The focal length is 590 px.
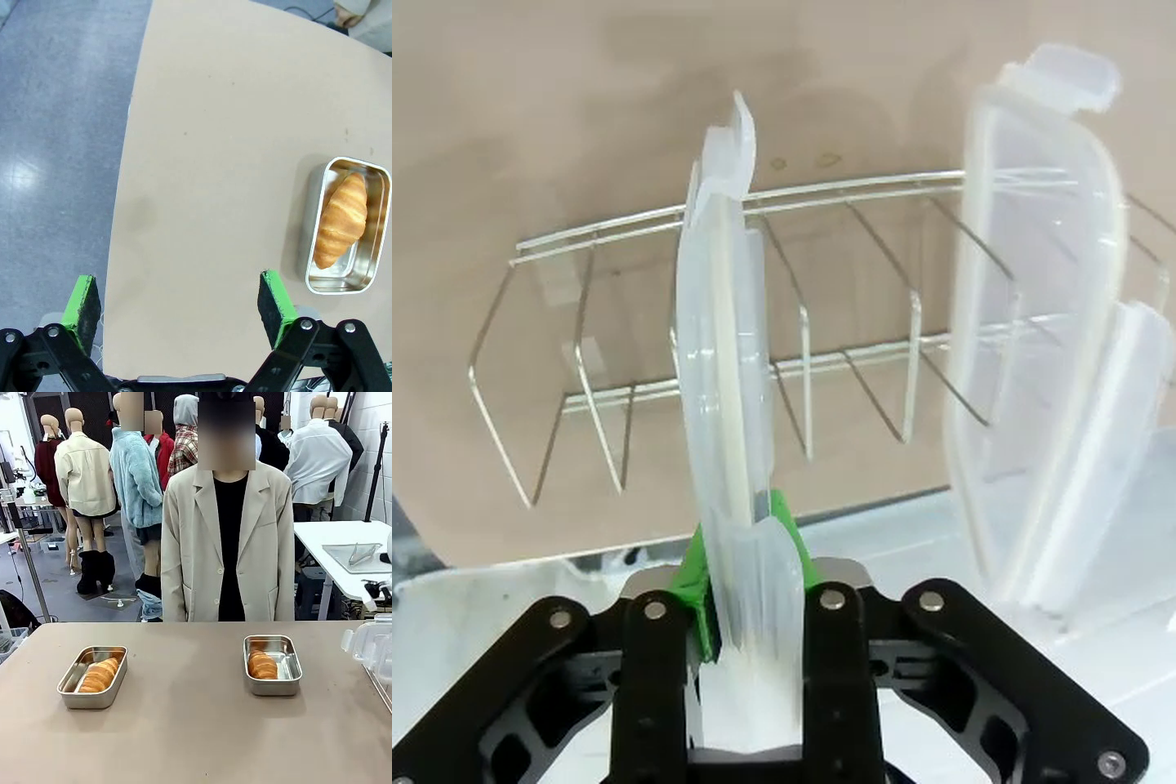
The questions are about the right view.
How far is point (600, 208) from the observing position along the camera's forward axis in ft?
0.822

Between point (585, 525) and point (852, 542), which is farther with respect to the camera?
point (852, 542)

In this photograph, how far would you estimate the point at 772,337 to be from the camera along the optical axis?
11.80 inches

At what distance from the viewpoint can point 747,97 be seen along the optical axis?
0.234 meters

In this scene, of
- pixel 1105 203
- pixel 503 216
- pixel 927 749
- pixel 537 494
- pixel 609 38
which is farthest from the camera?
pixel 927 749

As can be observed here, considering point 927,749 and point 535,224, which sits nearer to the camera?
point 535,224

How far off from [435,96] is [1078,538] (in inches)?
12.16

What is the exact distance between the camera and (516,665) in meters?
0.088

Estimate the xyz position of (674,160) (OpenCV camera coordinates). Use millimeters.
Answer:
(-48, -102, 245)

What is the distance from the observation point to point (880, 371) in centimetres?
32.4

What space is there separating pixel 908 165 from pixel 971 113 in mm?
41

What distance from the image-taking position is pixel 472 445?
1.007 feet

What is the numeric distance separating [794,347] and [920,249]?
3.21 inches

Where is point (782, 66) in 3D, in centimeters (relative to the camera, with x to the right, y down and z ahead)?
(0.0, -14.0, 22.9)

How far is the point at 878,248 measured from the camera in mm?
282

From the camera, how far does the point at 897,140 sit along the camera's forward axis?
10.02 inches

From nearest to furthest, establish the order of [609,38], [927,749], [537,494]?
[609,38] < [537,494] < [927,749]

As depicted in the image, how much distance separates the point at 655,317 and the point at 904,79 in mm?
163

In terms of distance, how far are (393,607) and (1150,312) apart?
212.8 centimetres

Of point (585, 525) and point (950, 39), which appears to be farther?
point (585, 525)

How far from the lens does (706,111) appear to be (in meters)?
0.235

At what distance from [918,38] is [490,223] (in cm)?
21.2

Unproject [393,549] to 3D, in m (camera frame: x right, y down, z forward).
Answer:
(-1.256, 0.506, 1.585)
